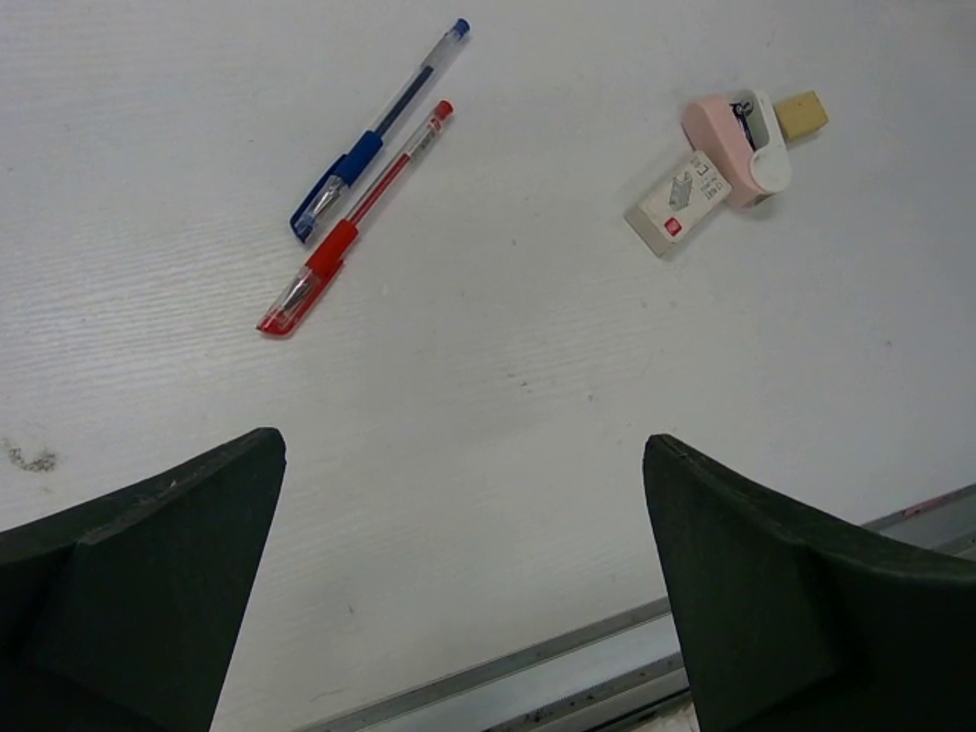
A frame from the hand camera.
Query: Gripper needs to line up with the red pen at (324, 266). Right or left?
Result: Left
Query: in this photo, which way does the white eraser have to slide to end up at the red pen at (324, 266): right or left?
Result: Left
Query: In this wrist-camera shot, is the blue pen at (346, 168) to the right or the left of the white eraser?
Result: Left
